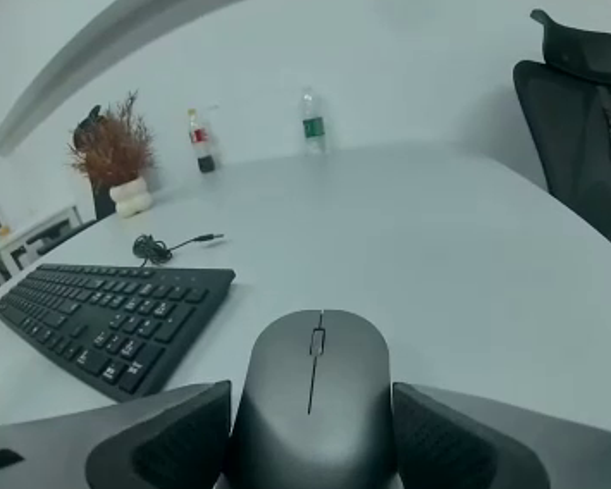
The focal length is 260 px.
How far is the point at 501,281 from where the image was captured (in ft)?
0.55

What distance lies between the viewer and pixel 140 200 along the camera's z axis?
58.5 cm

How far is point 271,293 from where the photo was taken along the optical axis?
20.7 centimetres

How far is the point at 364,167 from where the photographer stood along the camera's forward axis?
1.831ft

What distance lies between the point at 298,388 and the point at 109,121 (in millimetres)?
659

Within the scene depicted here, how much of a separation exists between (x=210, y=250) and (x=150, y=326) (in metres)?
0.15

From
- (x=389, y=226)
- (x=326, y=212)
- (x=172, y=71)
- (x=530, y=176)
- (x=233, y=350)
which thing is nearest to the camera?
(x=233, y=350)

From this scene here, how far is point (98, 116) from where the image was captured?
3.115 feet

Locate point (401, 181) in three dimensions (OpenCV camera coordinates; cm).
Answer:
(16.4, -10.9, 42.6)

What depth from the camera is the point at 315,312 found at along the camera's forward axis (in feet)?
0.36

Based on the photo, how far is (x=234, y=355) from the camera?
0.15 meters

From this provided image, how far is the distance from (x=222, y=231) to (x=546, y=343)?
1.179ft

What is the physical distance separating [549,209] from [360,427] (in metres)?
0.36

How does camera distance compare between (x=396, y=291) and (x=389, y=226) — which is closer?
(x=396, y=291)

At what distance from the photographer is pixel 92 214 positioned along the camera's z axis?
4.532ft

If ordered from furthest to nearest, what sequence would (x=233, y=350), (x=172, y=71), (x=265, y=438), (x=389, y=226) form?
(x=172, y=71)
(x=389, y=226)
(x=233, y=350)
(x=265, y=438)

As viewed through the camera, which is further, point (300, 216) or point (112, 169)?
point (112, 169)

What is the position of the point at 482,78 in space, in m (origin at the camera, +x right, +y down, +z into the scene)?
(0.520, -0.504, 0.619)

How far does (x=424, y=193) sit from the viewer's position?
14.09 inches

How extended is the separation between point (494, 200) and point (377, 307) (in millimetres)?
262

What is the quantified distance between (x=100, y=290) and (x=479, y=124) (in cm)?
96.8

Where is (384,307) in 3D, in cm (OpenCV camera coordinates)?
(5.4, 4.3, 17.1)
